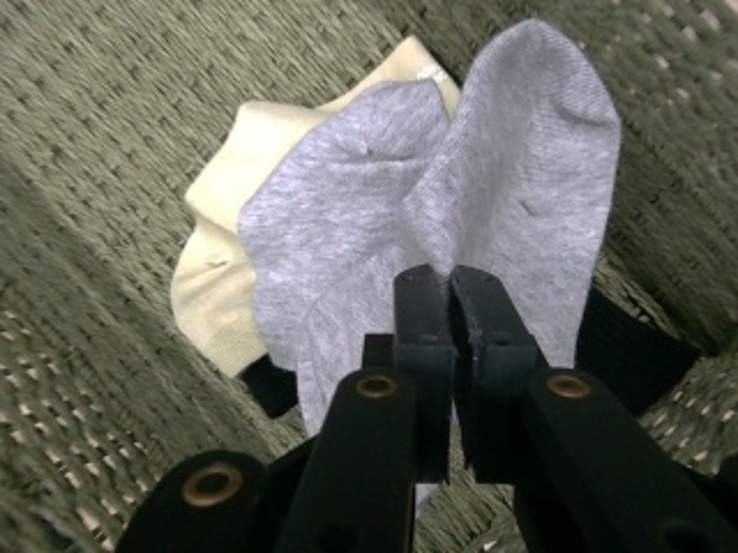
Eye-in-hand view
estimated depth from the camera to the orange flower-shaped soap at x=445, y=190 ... orange flower-shaped soap not visible
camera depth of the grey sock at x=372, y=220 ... 16.1 centimetres
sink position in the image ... not in view
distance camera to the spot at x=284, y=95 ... 21.7 centimetres
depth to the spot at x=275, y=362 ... 18.9 centimetres
